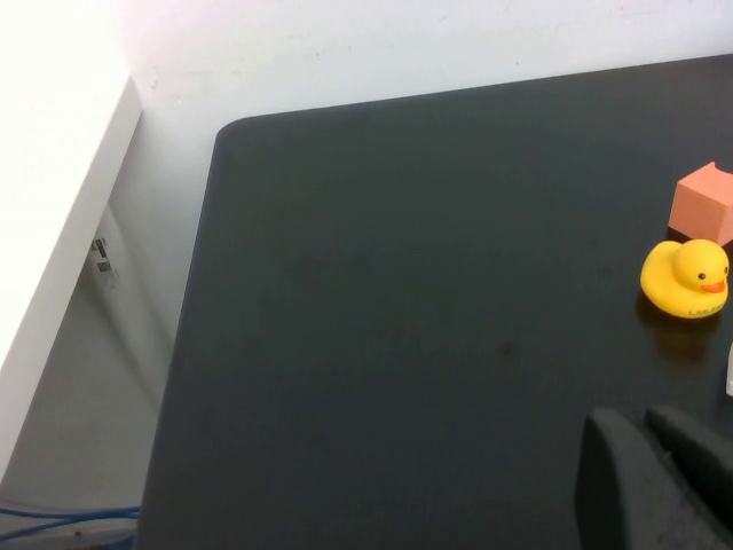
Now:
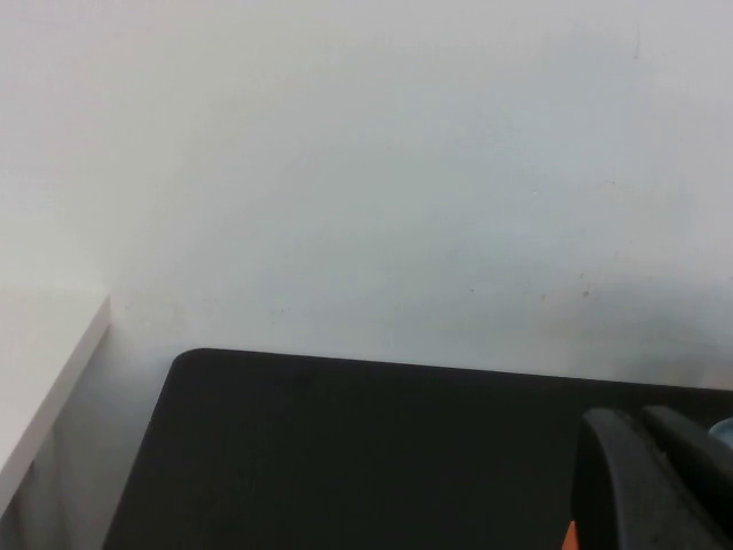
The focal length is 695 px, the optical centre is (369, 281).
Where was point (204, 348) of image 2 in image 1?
[245, 118]
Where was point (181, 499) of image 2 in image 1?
[252, 249]
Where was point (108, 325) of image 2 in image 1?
[140, 113]
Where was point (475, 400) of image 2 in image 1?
[547, 108]
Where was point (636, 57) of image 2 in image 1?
out of view
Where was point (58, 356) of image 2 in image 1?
[93, 141]
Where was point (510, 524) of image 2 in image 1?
[604, 210]
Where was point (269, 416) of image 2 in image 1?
[326, 165]
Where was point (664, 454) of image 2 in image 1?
on the gripper
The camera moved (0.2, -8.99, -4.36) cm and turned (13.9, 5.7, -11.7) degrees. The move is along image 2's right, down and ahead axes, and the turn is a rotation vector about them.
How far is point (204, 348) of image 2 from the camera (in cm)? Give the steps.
Same point in image 1: (245, 118)
Lens distortion: small
Without the rotation = (245, 118) rotated by (-13.9, -5.7, 11.7) degrees = (196, 259)
Disparity in y = 259 − 348 = -89 px
Pixels from centre = 259 − 281 = -22 px
Depth = (focal length × move down − pixels from centre × move ahead) ÷ disparity = (695 × (-8.99) − (-22) × (-4.36)) ÷ (-89) = (-6248.05 − 95.92) ÷ (-89) = -6343.97 ÷ (-89) = 71.3 cm
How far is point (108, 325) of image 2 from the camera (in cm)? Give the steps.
Same point in image 1: (140, 113)
Lens distortion: small
Without the rotation = (140, 113) rotated by (-13.9, -5.7, 11.7) degrees = (93, 231)
Disparity in y = 231 − 325 = -94 px
Pixels from centre = 231 − 281 = -50 px
Depth = (focal length × move down − pixels from centre × move ahead) ÷ disparity = (695 × (-8.99) − (-50) × (-4.36)) ÷ (-94) = (-6248.05 − 218) ÷ (-94) = -6466.05 ÷ (-94) = 68.8 cm
